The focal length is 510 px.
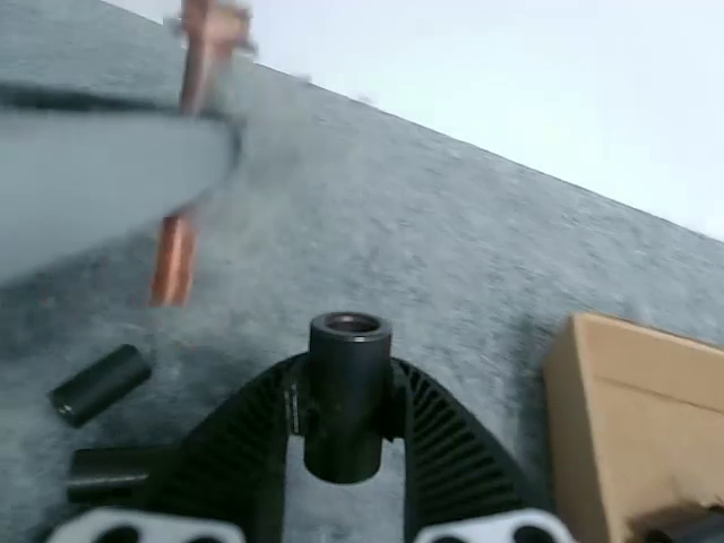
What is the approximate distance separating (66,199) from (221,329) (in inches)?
6.61

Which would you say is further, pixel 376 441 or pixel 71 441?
pixel 71 441

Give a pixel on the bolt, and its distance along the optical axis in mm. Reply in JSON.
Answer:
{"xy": [173, 266], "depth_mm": 125}

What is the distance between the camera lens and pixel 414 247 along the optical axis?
317 millimetres

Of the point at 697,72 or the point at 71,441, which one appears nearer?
the point at 71,441

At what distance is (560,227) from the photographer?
1.218 ft

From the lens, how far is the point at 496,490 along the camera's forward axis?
8.3 centimetres

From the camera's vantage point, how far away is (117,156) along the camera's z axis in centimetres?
8.6

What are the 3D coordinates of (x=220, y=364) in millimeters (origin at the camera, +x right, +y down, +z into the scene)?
(-68, 41, 225)

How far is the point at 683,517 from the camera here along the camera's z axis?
21.3 cm

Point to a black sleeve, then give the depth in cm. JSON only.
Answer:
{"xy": [348, 396], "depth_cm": 11.3}

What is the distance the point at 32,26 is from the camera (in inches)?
17.02

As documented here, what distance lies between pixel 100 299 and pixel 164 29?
1.135 feet

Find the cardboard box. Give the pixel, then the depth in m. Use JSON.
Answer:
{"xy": [634, 386], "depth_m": 0.263}

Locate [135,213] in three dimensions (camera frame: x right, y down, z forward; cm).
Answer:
(-4.3, -1.0, 9.1)

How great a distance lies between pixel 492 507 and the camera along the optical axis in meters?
0.08

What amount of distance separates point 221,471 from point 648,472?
0.709ft

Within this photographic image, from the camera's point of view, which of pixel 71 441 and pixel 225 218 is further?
pixel 225 218

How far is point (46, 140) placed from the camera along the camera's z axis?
2.89 inches

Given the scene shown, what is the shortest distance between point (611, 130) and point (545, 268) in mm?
142
